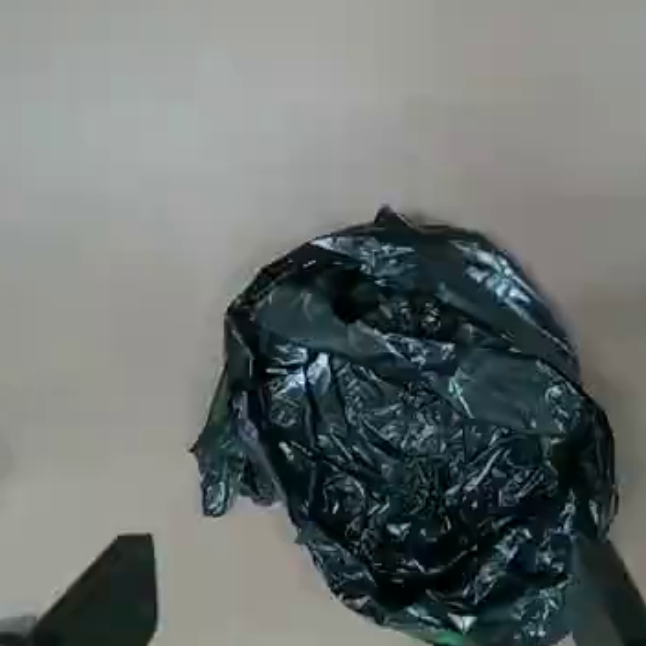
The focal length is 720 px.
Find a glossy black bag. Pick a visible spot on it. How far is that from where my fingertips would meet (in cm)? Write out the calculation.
Where the fingertips would meet: pixel (369, 549), depth ~ 15.6 cm
Glossy black bag: pixel (400, 400), depth ~ 62.7 cm
Ahead = object depth - fingertip depth = 62.7 - 15.6 = 47.1 cm
Right of the fingertips ~ 0.3 cm
Down from the fingertips ~ 2.2 cm
Straight-line distance = sqrt(ahead**2 + right**2 + down**2) = sqrt(47.1**2 + 0.3**2 + 2.2**2) = 47.2 cm
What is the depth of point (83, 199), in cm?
60.0
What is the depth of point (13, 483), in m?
0.662
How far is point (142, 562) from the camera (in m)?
0.136
